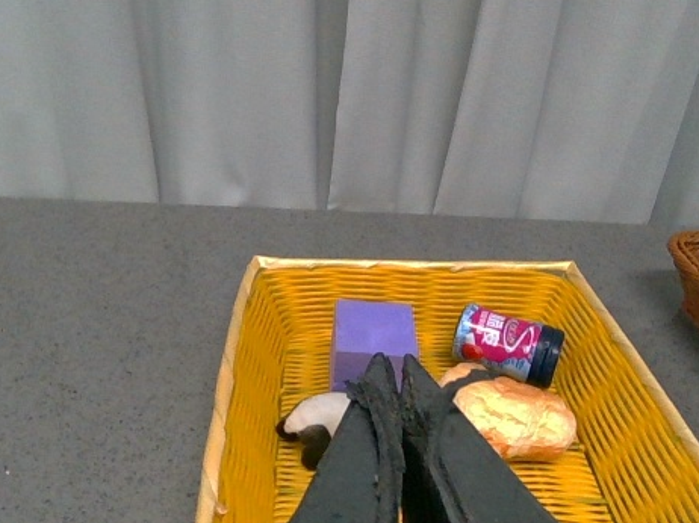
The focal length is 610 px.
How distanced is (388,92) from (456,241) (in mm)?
179

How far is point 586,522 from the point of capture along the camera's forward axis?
38.8 cm

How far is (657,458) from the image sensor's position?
0.378 meters

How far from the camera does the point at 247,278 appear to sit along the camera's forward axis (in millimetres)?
488

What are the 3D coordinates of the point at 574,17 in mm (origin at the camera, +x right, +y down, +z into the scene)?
(224, -244, 607)

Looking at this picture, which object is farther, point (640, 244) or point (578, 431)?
point (640, 244)

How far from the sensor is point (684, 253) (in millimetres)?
565

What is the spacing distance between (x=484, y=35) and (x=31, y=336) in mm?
502

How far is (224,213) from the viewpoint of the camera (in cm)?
69.6

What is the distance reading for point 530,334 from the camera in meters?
0.462

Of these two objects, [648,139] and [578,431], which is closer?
[578,431]

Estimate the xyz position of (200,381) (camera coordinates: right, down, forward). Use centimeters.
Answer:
(-11.8, 9.5, 47.2)

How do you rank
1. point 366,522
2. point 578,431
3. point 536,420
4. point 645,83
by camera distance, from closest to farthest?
point 366,522, point 536,420, point 578,431, point 645,83

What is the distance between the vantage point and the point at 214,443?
0.342 metres

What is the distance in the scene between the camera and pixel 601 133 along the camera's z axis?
2.216 ft

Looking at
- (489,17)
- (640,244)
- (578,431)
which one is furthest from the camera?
(640,244)

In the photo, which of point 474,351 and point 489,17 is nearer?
point 474,351

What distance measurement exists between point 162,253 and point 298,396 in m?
0.248

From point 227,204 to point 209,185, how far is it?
0.032 meters

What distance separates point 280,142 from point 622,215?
1.377 feet

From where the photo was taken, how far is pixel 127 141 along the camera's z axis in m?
0.663

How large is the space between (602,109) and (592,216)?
0.449 feet

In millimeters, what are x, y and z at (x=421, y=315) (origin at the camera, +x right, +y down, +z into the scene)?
(62, 47, 532)
